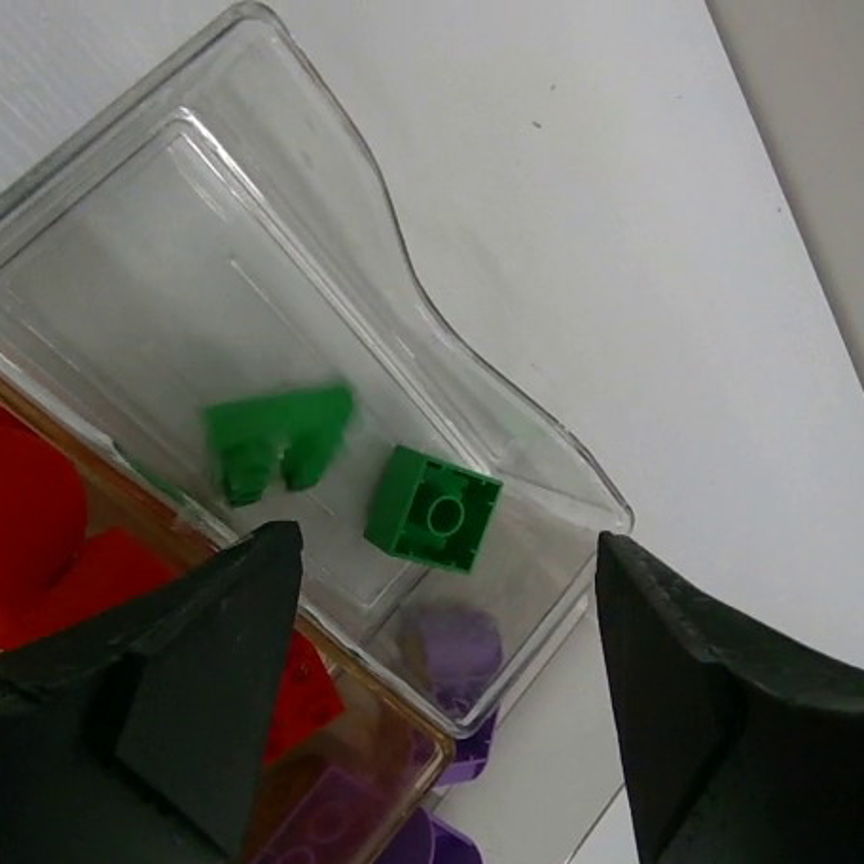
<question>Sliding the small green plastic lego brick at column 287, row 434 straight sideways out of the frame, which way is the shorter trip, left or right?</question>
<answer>left</answer>
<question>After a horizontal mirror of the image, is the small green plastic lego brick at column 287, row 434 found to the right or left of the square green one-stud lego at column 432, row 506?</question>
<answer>right</answer>
